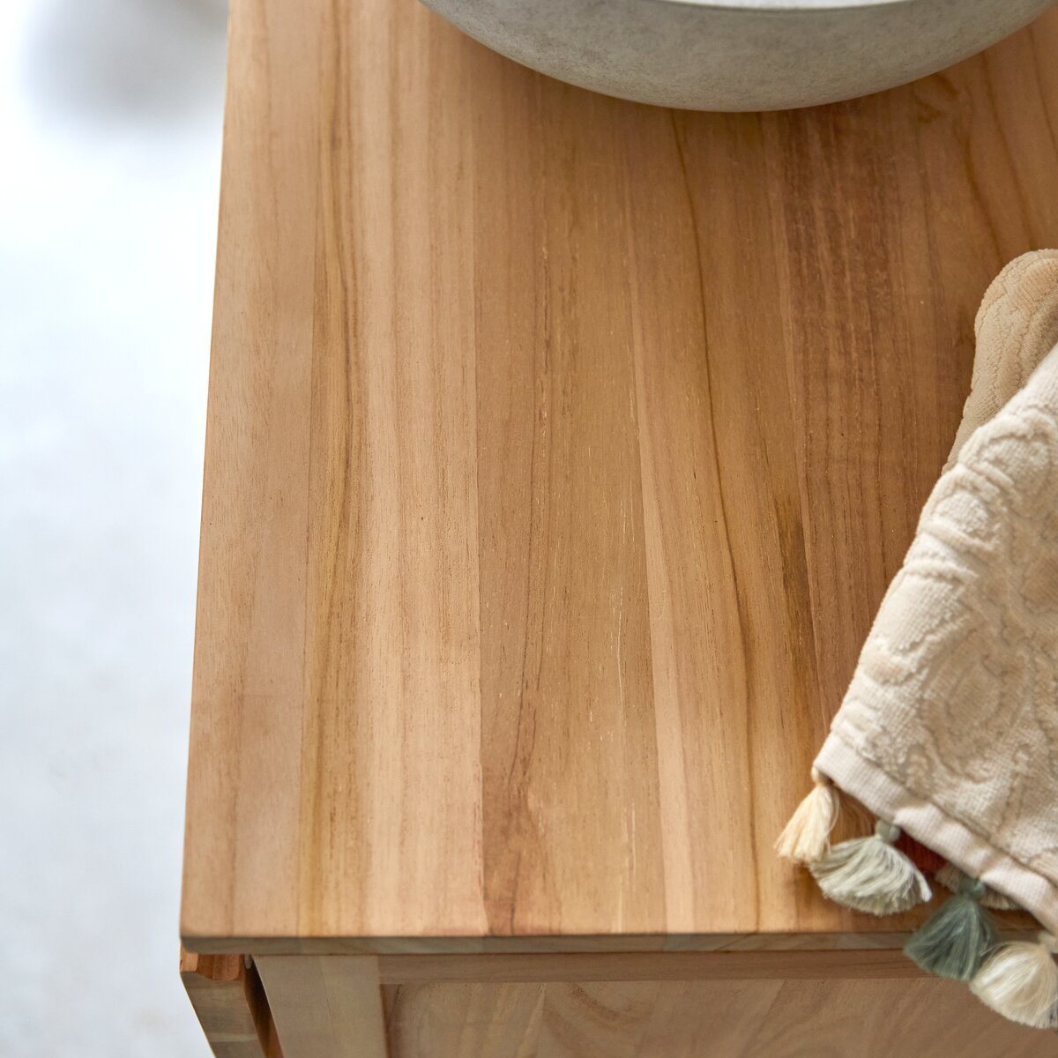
Give me the depth of the towel tassel at column 871, row 874.
It's roughly 72.8 centimeters from the lens.
Which is at less depth: the green tassel at column 954, row 935 or the spot at pixel column 391, row 189?
The green tassel at column 954, row 935 is the nearer one.
Measure the straight-line distance from the green tassel at column 954, row 935 to the spot at pixel column 391, row 189.
approx 42.9 centimeters
